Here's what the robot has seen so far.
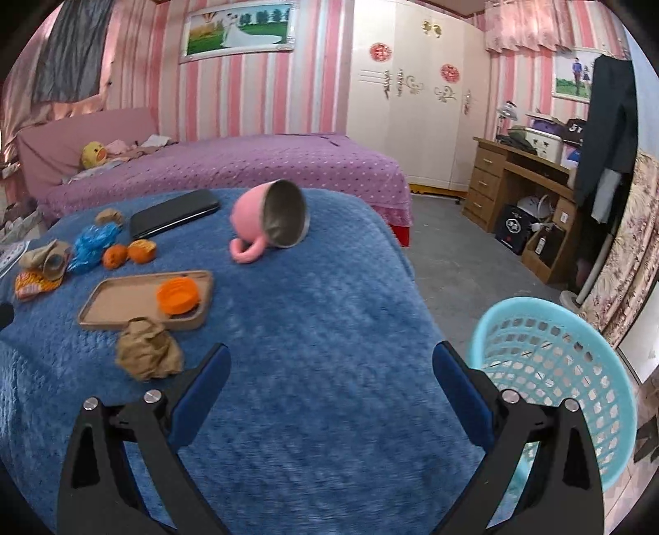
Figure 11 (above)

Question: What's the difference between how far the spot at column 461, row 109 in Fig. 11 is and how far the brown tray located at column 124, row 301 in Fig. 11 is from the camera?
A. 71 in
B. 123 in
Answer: A. 71 in

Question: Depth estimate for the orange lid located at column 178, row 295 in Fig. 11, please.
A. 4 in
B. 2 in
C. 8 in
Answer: C. 8 in

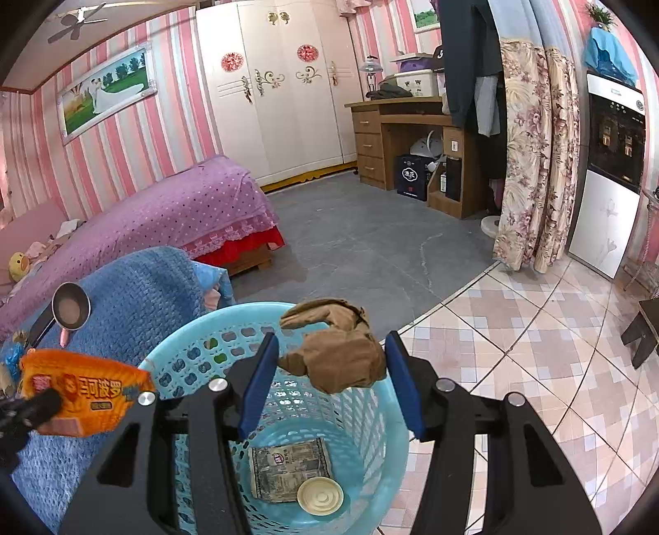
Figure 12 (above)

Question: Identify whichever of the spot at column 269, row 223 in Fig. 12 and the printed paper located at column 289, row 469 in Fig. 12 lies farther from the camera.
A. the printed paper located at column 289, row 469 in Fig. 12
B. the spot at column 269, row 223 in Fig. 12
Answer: B. the spot at column 269, row 223 in Fig. 12

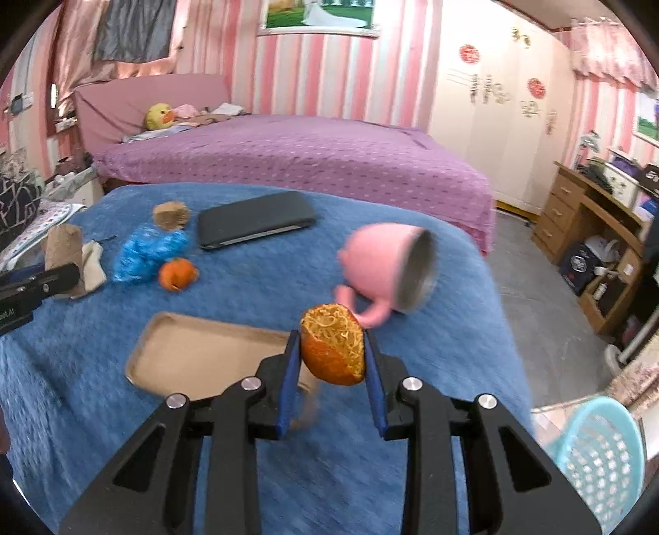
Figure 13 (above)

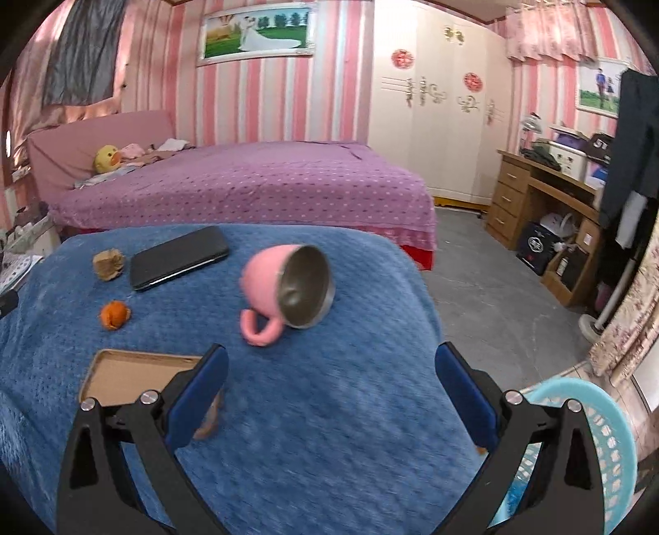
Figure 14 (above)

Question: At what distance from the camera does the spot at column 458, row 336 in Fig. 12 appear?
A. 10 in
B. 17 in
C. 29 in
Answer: C. 29 in

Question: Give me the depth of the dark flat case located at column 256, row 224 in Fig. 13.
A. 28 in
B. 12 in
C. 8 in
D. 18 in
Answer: B. 12 in

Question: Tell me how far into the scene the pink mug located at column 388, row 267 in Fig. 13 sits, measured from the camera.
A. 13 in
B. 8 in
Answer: B. 8 in

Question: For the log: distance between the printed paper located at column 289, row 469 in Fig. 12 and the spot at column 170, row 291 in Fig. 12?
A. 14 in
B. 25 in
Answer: A. 14 in

